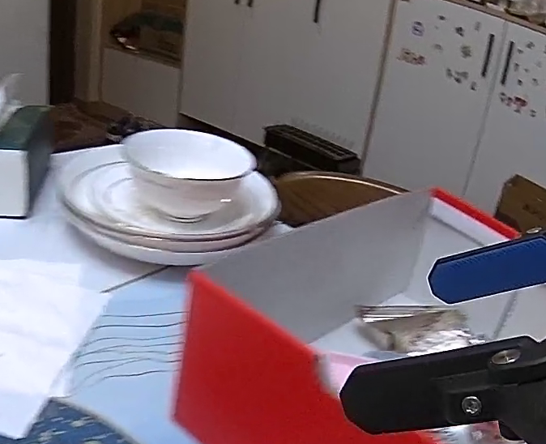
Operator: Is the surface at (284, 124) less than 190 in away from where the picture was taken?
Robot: Yes
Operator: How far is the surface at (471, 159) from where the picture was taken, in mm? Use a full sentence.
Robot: The surface at (471, 159) is at a depth of 2004 mm.
